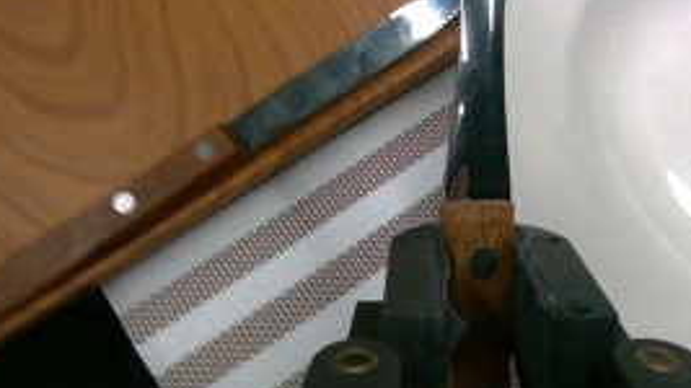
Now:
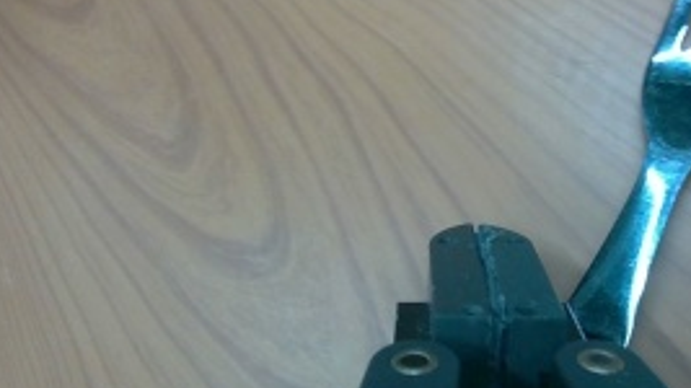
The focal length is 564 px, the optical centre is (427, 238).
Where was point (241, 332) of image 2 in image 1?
out of view
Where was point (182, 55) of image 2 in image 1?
out of view
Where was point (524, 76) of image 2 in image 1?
out of view
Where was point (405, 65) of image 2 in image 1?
out of view
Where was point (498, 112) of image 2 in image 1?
out of view
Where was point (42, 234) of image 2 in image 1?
out of view
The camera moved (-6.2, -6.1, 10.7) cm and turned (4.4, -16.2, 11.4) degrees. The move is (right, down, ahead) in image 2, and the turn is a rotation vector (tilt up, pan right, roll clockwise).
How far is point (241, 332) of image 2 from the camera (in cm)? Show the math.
Match in image 1: out of view, so can't triangulate
Depth by eye ≈ 13.1 cm
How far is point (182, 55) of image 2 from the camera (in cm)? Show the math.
Match in image 1: out of view, so can't triangulate
Depth by eye ≈ 17.2 cm
